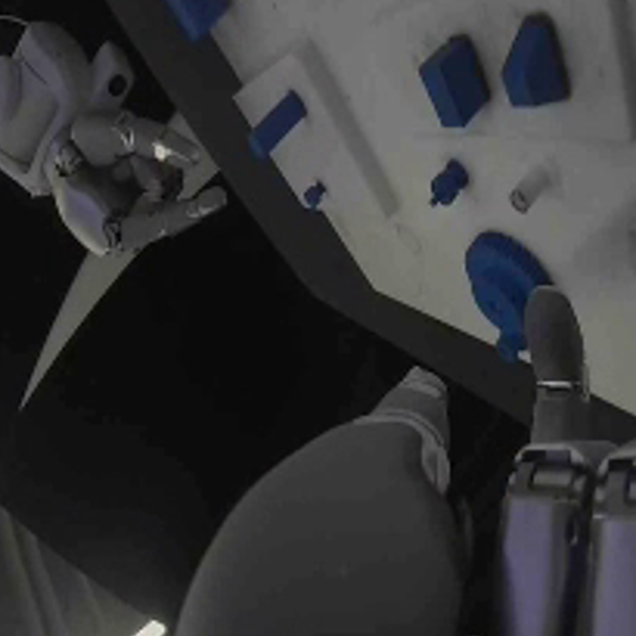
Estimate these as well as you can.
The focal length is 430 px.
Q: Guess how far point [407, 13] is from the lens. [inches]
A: 6.0 inches
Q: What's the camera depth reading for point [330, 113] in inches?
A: 9.9 inches
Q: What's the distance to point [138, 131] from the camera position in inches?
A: 13.6 inches
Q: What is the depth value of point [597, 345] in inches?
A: 7.7 inches
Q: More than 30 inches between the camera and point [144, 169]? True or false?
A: False
